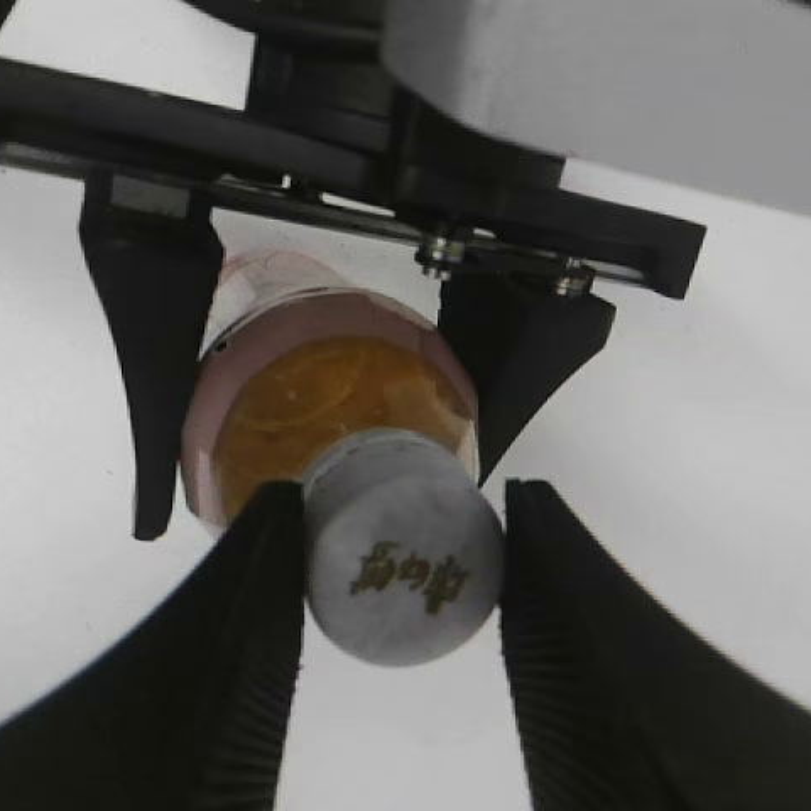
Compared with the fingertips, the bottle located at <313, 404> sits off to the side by 16 millimetres left.
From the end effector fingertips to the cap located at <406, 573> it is 10 millimetres.
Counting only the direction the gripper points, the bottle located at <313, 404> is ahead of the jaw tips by 31 millimetres.
